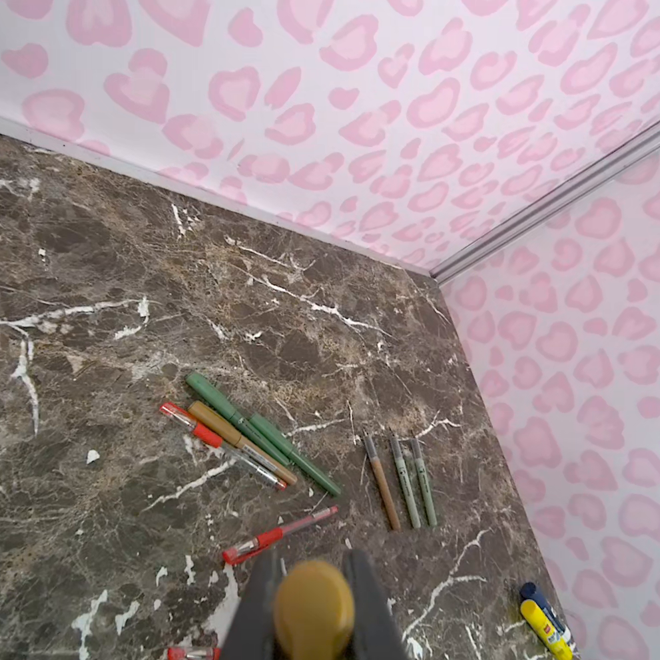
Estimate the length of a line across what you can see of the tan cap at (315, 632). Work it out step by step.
Real size ≈ 1.2 cm
Opposite edges: (275, 632), (351, 632)
Apparent size = 351 - 275 = 76 px
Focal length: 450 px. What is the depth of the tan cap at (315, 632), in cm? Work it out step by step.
Depth = focal length * real size / apparent size = 450 * 1.2 / 76 = 7.1 cm
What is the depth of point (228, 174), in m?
0.593
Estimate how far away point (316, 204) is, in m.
0.697
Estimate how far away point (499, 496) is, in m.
0.764
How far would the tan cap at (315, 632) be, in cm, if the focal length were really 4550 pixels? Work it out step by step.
Depth = focal length * real size / apparent size = 4550 * 1.2 / 76 = 71.8 cm
